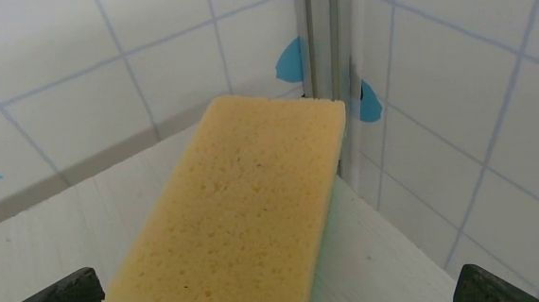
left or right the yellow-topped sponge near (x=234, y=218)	left
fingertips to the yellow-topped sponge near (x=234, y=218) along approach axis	0.045 meters
